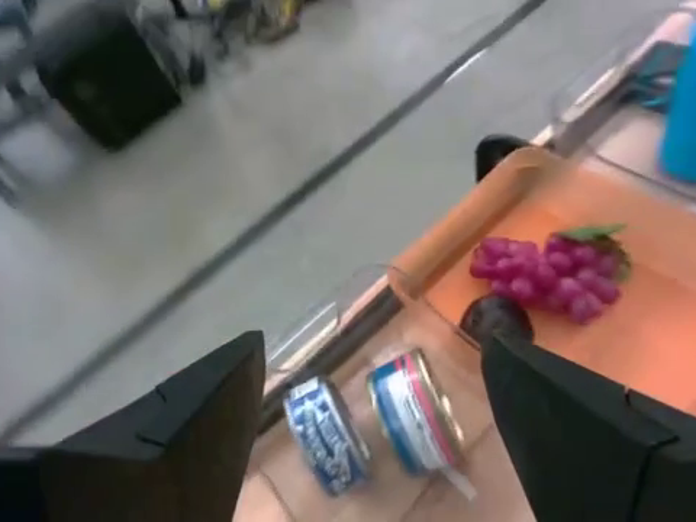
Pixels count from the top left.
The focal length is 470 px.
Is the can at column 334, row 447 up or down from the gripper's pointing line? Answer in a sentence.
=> For pointing at the can at column 334, row 447, the required vertical shift in the end effector's frame is down.
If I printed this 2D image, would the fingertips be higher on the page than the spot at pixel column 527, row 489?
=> Yes.
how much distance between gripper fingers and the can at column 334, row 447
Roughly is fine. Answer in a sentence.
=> The Euclidean distance from the gripper fingertips to the can at column 334, row 447 is 22 cm.
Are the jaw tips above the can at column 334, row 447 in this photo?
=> Yes.
